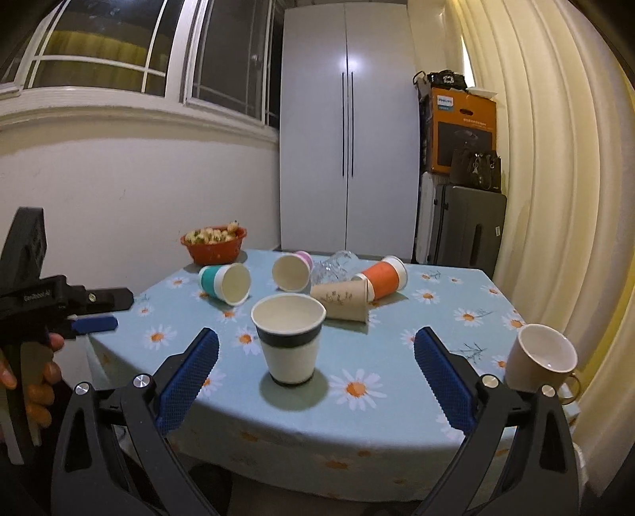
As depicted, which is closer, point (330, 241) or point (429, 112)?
point (429, 112)

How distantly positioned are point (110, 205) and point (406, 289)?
855 mm

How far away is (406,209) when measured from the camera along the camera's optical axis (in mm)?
1615

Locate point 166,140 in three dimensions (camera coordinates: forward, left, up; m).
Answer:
(0.713, 0.561, 0.467)

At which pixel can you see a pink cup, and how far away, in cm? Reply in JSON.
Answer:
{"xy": [291, 270], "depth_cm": 47.2}

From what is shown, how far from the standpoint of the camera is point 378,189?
1616 millimetres

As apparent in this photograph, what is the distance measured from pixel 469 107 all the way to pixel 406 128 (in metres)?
0.499

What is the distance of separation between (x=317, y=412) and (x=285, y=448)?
61 mm

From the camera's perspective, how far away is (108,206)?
0.531 m

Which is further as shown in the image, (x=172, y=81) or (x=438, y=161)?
(x=438, y=161)

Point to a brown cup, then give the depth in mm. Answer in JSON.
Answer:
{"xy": [341, 302], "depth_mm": 358}

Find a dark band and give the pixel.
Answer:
(289, 339)

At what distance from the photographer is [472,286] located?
19.09 inches

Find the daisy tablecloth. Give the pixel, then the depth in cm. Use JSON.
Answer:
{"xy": [436, 317], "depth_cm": 38.3}

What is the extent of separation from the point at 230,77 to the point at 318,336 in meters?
1.466

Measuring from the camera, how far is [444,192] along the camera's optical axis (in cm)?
114.4

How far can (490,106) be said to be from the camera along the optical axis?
0.946 m

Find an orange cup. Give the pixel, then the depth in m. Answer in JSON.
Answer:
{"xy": [384, 276], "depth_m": 0.425}

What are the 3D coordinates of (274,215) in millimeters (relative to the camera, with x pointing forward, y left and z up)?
(1828, 306, 369)

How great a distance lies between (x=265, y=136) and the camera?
1469 millimetres

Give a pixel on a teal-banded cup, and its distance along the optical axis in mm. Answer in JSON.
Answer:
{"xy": [226, 282], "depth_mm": 400}

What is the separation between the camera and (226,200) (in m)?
1.196

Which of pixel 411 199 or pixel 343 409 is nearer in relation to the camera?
pixel 343 409
